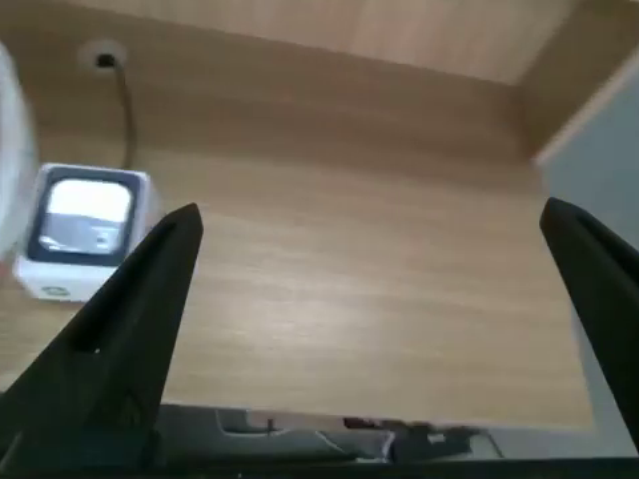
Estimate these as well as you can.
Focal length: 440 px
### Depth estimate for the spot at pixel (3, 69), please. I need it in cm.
40.4 cm

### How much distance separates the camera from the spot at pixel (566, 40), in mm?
534 mm

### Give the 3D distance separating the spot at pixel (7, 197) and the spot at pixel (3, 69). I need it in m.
0.133 m

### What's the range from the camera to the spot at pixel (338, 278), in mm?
472 mm

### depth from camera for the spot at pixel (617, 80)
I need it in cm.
47.9 cm

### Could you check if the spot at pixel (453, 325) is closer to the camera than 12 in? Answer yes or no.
no

